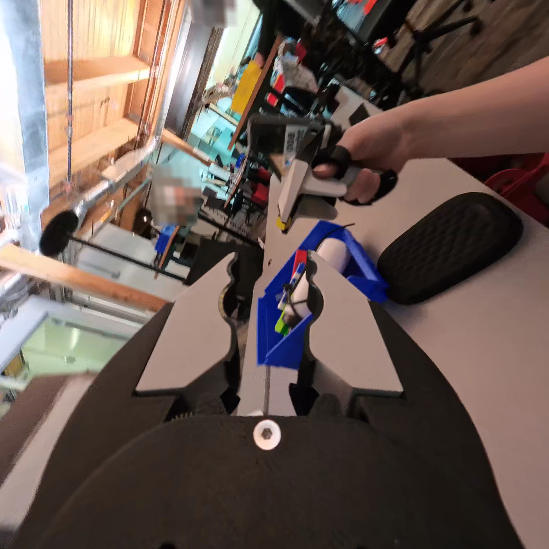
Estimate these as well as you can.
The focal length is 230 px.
**Question:** What's the range from the camera to pixel [46, 185], in cm? Answer in a sentence.
**Answer:** The camera is 253cm from pixel [46, 185].

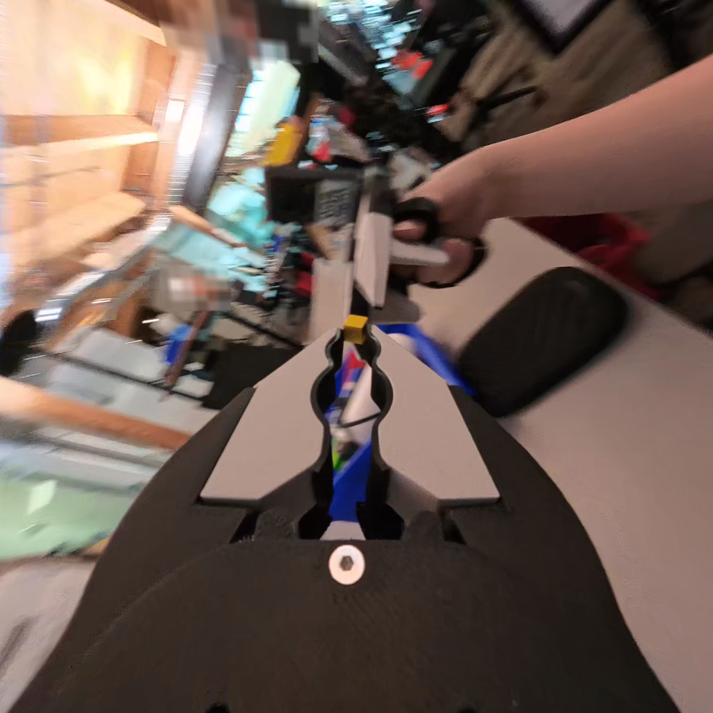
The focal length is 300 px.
**Question:** What's the range from the camera to pixel [695, 575], in cm? Answer in a sentence.
**Answer:** The camera is 18cm from pixel [695, 575].

